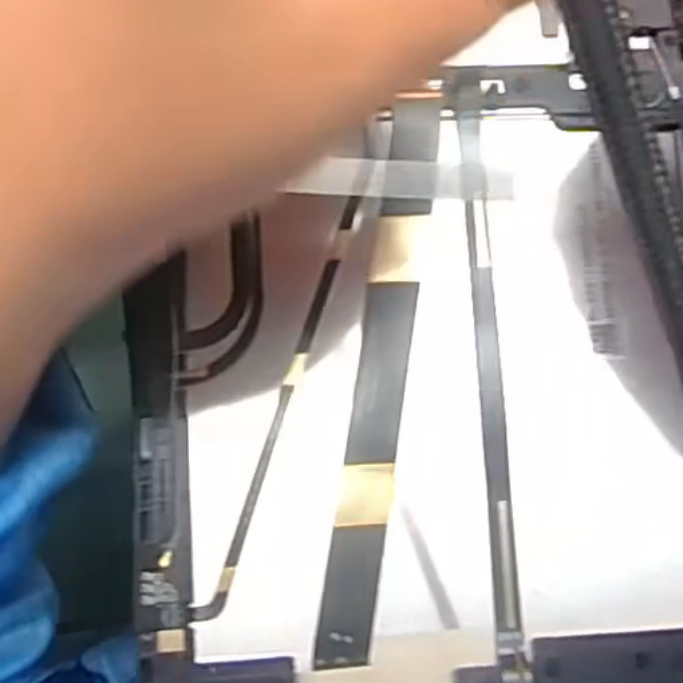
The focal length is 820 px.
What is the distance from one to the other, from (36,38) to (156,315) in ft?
0.313

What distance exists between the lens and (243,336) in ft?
0.671

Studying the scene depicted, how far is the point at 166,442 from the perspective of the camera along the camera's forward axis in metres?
0.196

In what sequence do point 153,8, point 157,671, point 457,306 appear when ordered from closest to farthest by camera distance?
point 153,8
point 157,671
point 457,306

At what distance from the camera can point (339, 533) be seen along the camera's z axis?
0.641 ft

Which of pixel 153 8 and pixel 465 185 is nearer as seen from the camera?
pixel 153 8

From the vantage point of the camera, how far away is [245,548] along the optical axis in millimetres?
194

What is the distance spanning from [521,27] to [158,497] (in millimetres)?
154

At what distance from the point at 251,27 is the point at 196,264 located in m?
0.104

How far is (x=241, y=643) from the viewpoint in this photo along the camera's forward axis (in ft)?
0.621

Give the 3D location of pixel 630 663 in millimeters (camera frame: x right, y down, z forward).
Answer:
(68, 76, 188)

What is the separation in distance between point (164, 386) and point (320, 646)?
7.1 centimetres

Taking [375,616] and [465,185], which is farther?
[465,185]

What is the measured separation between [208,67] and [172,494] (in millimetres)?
112

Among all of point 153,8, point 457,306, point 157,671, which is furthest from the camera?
point 457,306

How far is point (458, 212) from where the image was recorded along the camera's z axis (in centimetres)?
21.2

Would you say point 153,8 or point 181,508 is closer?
point 153,8

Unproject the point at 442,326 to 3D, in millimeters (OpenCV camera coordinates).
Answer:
(26, -4, 207)

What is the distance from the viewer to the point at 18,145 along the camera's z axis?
0.116 m

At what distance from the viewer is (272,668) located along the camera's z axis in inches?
7.37

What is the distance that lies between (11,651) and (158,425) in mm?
88

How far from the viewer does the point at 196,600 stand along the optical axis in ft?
0.624

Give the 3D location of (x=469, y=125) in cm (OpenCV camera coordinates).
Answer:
(3.4, -5.6, 21.7)
